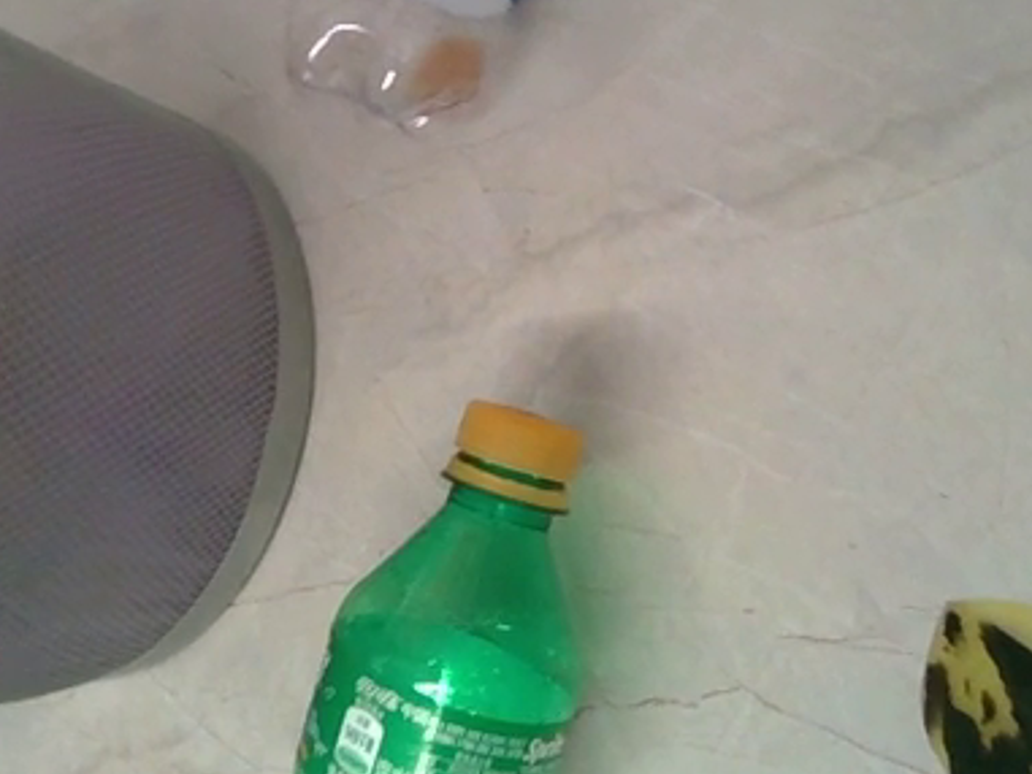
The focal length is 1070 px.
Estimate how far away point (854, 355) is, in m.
0.25
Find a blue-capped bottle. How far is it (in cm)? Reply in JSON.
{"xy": [402, 20], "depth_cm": 30.2}
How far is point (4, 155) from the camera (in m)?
0.26
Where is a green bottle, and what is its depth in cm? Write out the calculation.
Position in the image: (442, 704)
Opposite edges: (331, 641), (573, 712)
Apparent size = √((573 − 331)² + (712 − 641)²) = 252 px
Physical size ≈ 5.8 cm
Distance from the camera = focal length × physical size / apparent size = 1070 × 5.8 / 252 = 24.6 cm
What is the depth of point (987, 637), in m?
0.08
